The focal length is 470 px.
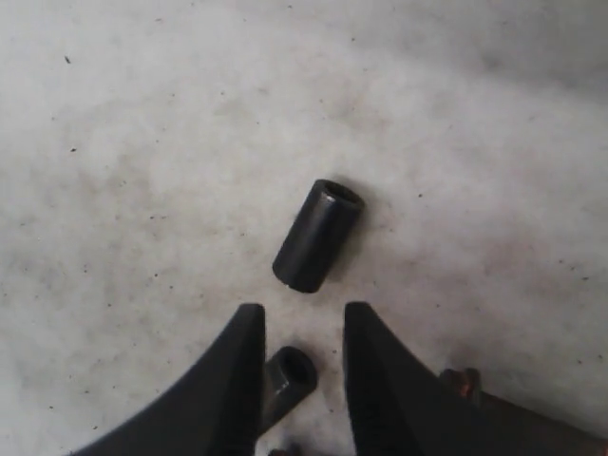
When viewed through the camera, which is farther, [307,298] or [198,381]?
[307,298]

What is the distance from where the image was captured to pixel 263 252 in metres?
0.167

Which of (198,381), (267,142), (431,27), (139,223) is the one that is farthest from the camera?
(139,223)

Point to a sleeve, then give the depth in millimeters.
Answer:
(288, 373), 156 millimeters

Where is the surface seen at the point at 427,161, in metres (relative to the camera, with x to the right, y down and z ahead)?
(0.038, -0.014, 0.143)

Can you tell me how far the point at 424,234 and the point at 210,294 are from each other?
8.3cm

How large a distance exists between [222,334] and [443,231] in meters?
0.080

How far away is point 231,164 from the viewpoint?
164 mm

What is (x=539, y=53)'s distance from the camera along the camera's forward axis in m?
0.130

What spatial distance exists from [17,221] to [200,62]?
0.111 meters

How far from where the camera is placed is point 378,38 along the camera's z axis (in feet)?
0.465

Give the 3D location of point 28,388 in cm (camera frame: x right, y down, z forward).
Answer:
(-12.8, 8.4, 21.7)

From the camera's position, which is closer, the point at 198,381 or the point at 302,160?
the point at 198,381

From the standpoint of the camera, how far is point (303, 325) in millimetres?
167

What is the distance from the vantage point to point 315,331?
0.543 feet

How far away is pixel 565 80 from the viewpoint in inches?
5.06

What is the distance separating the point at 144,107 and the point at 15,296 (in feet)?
0.363

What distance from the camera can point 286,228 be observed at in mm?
162

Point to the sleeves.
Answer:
[319, 235]
